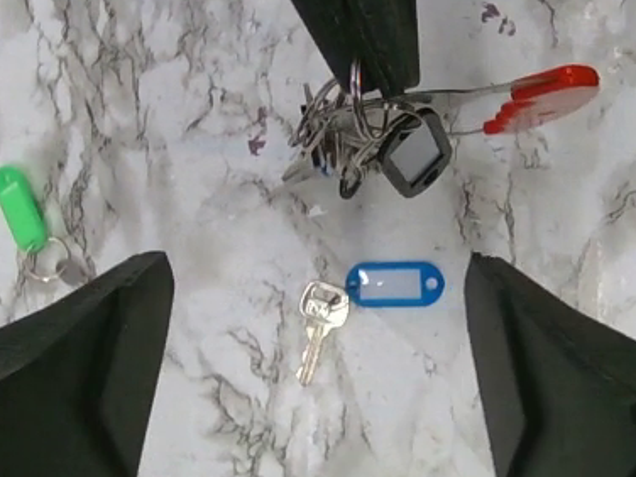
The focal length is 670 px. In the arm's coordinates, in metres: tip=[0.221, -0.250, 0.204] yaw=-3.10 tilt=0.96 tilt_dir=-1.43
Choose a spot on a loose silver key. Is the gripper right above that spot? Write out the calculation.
Loose silver key: pixel (318, 325)
Where the gripper would land: (388, 255)
Error right in the picture ≈ -0.036 m
Error up in the picture ≈ -0.036 m
Picture right, in the arm's axes = (cos(yaw), sin(yaw)) = (cos(-3.10), sin(-3.10)) = (-0.999, -0.042)
Picture up, in the arm's axes = (-sin(yaw), cos(yaw)) = (0.042, -0.999)
Move = error right · picture right + error up · picture up = -0.036 · (-0.999, -0.042) + (-0.036) · (0.042, -0.999) = (0.034, 0.037) m
New position = tip + move = (0.221, -0.250) + (0.034, 0.037) = (0.255, -0.213) m
Distance to move = √(0.034² + 0.037²) = 0.050 m
Lined up (within 0.02 m)? 0.050 ≥ 0.02, so no
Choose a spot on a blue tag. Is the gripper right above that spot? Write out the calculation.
Blue tag: pixel (396, 283)
Where the gripper would land: (388, 255)
Error right in the picture ≈ 0.003 m
Error up in the picture ≈ -0.014 m
Picture right, in the arm's axes = (cos(yaw), sin(yaw)) = (cos(-3.10), sin(-3.10)) = (-0.999, -0.042)
Picture up, in the arm's axes = (-sin(yaw), cos(yaw)) = (0.042, -0.999)
Move = error right · picture right + error up · picture up = 0.003 · (-0.999, -0.042) + (-0.014) · (0.042, -0.999) = (-0.004, 0.014) m
New position = tip + move = (0.221, -0.250) + (-0.004, 0.014) = (0.217, -0.236) m
Distance to move = √((-0.004)² + 0.014²) = 0.015 m
Lined up (within 0.02 m)? 0.015 < 0.02, so yes
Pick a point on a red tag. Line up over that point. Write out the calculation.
Red tag: pixel (545, 93)
Where the gripper would land: (388, 255)
Error right in the picture ≈ 0.056 m
Error up in the picture ≈ 0.047 m
Picture right, in the arm's axes = (cos(yaw), sin(yaw)) = (cos(-3.10), sin(-3.10)) = (-0.999, -0.042)
Picture up, in the arm's axes = (-sin(yaw), cos(yaw)) = (0.042, -0.999)
Move = error right · picture right + error up · picture up = 0.056 · (-0.999, -0.042) + 0.047 · (0.042, -0.999) = (-0.054, -0.049) m
New position = tip + move = (0.221, -0.250) + (-0.054, -0.049) = (0.167, -0.299) m
Distance to move = √((-0.054)² + (-0.049)²) = 0.073 m
Lined up before the move (within 0.02 m)? 0.073 ≥ 0.02, so no
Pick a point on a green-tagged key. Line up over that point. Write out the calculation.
Green-tagged key: pixel (19, 207)
Where the gripper would land: (388, 255)
Error right in the picture ≈ -0.195 m
Error up in the picture ≈ 0.025 m
Picture right, in the arm's axes = (cos(yaw), sin(yaw)) = (cos(-3.10), sin(-3.10)) = (-0.999, -0.042)
Picture up, in the arm's axes = (-sin(yaw), cos(yaw)) = (0.042, -0.999)
Move = error right · picture right + error up · picture up = -0.195 · (-0.999, -0.042) + 0.025 · (0.042, -0.999) = (0.196, -0.017) m
New position = tip + move = (0.221, -0.250) + (0.196, -0.017) = (0.417, -0.267) m
Distance to move = √(0.196² + (-0.017)²) = 0.197 m
Lined up before the move (within 0.02 m)? 0.197 ≥ 0.02, so no
